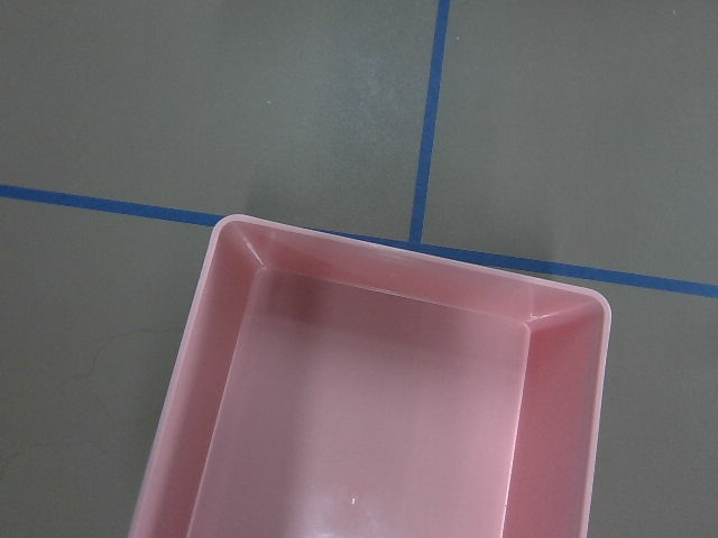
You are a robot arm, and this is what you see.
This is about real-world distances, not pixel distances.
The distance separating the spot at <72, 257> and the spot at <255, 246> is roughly 0.163 m.
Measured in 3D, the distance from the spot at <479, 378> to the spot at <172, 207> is 0.279 m.
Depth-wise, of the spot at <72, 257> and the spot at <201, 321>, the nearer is the spot at <201, 321>.
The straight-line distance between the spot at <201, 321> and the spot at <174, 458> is 0.085 m.
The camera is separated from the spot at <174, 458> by 0.312 m.
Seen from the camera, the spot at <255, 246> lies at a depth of 0.357 m.
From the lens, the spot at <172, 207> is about 0.419 m away.
